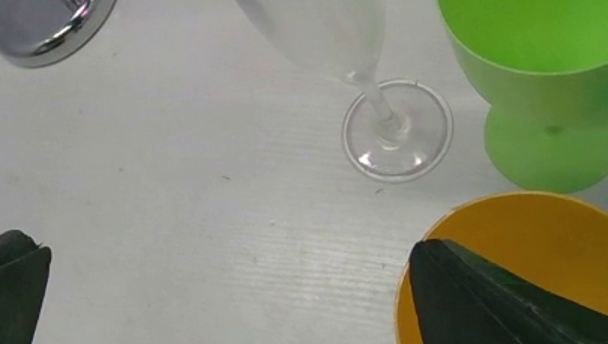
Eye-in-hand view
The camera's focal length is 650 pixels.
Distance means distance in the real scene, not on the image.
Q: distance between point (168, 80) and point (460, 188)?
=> about 233 millimeters
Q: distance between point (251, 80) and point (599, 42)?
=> about 239 millimeters
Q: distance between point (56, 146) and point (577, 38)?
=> about 387 millimeters
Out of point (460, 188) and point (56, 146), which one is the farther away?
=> point (56, 146)
